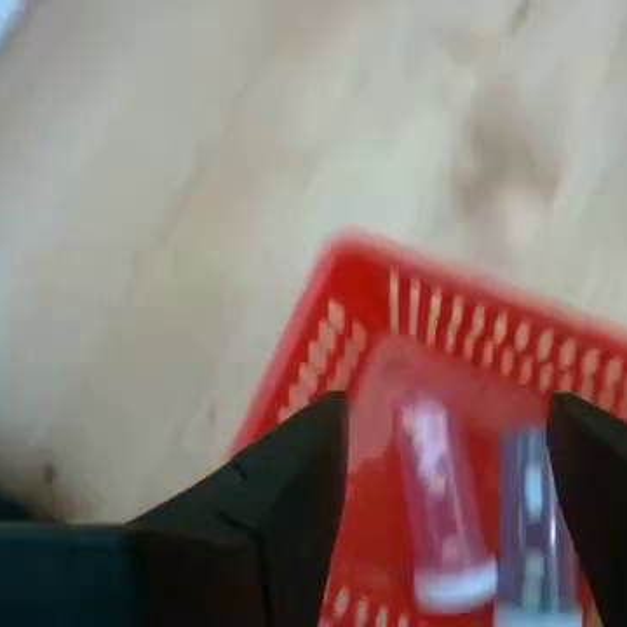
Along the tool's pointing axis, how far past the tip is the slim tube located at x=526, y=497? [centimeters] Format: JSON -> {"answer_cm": 6.4}
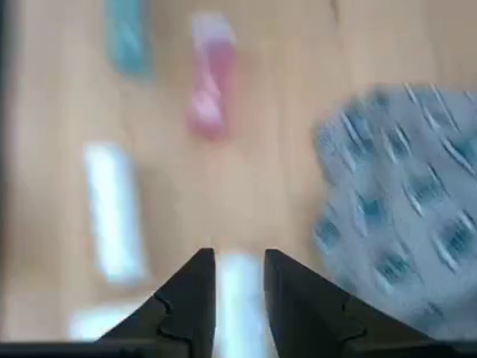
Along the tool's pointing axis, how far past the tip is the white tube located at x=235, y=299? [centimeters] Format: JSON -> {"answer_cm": 7.5}
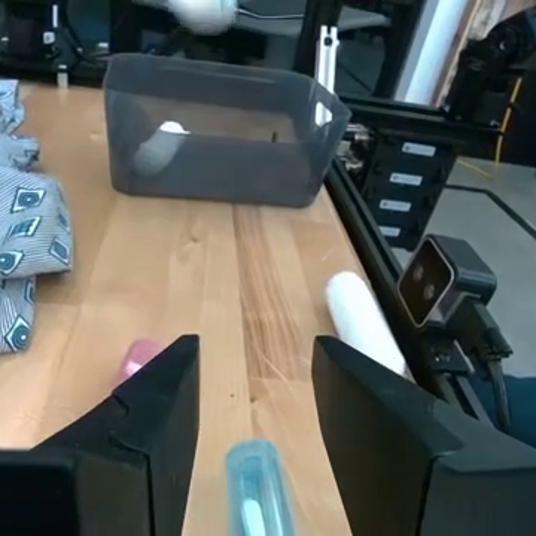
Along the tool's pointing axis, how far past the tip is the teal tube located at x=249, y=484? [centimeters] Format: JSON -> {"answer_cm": 4.3}
